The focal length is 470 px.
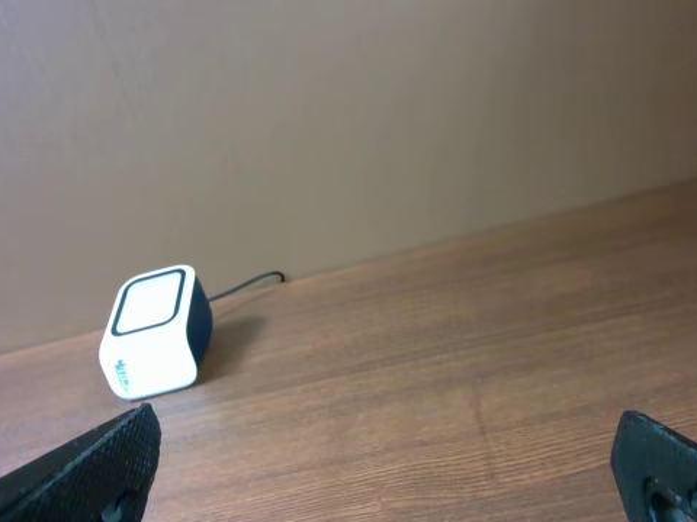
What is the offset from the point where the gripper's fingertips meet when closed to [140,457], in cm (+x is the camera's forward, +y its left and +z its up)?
(-0.4, 4.6, -0.2)

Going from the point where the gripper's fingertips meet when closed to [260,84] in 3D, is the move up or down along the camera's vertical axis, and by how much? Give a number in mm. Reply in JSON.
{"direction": "up", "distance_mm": 235}

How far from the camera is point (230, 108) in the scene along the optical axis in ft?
1.816

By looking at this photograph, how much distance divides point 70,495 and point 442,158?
0.557 meters

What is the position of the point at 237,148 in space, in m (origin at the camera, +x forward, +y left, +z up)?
(0.574, 0.131, 0.135)

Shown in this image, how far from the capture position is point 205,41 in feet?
1.717

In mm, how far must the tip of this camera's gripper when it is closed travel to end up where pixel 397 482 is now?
243

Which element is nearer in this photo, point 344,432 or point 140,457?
point 140,457

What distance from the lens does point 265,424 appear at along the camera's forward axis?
398 millimetres

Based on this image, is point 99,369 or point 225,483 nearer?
point 225,483

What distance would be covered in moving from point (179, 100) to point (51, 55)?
0.135 meters

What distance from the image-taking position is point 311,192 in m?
0.598

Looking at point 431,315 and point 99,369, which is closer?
point 431,315

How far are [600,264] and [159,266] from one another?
1.762 feet

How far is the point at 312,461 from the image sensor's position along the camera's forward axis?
346mm

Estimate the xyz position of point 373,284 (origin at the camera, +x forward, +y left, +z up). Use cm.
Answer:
(57.0, -3.2, -2.9)

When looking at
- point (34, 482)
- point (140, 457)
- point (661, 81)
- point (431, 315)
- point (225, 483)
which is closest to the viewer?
point (34, 482)

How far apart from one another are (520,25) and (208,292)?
1.682 ft

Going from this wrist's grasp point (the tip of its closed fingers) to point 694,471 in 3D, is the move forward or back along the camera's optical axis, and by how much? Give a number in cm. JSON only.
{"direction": "back", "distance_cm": 2.8}

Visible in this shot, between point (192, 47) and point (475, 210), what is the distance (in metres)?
0.386

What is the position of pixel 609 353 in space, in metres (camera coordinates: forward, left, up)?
(0.358, -0.207, -0.073)

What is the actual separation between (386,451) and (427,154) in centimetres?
36.9

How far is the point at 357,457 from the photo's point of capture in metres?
0.336

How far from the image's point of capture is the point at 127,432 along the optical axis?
3.41 inches

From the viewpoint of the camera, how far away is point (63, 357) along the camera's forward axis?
0.624 meters

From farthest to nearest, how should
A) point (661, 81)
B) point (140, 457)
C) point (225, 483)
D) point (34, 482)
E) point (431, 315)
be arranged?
1. point (661, 81)
2. point (431, 315)
3. point (225, 483)
4. point (140, 457)
5. point (34, 482)

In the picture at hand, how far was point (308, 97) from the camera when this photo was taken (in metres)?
0.549
